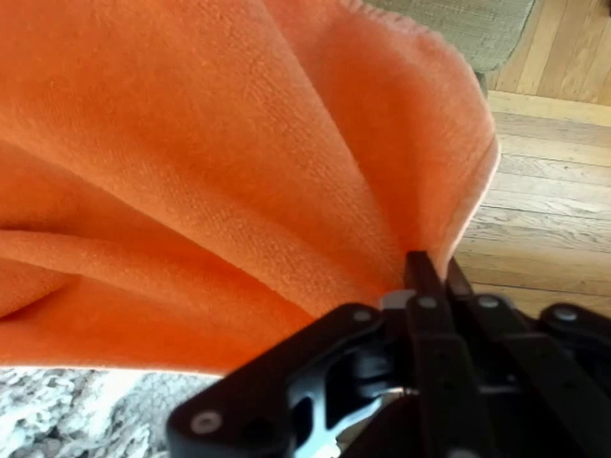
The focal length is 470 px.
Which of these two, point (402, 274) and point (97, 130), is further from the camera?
point (97, 130)

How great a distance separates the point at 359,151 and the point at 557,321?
4.35 inches

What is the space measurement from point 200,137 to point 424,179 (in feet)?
0.294

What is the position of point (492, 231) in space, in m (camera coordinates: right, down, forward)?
(0.548, 0.008, 1.332)

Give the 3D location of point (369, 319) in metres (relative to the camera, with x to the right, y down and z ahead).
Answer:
(0.016, 0.023, 0.117)

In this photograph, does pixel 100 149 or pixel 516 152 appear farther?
pixel 516 152

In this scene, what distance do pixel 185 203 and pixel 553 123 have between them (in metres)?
1.205

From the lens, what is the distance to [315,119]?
18.0 centimetres

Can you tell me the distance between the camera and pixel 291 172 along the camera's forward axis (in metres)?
0.179

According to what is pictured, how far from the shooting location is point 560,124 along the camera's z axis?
114.5cm

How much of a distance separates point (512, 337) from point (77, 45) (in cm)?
19.3

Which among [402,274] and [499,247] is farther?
[499,247]

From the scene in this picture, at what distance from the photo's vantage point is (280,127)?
7.07 inches

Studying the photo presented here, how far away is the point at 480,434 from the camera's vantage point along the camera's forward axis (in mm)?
71

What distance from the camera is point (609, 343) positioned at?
0.102 metres

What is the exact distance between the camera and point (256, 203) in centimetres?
18.3

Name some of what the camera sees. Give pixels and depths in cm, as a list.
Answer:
- towel (216, 159): 18.7 cm

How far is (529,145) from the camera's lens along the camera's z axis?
1181 millimetres
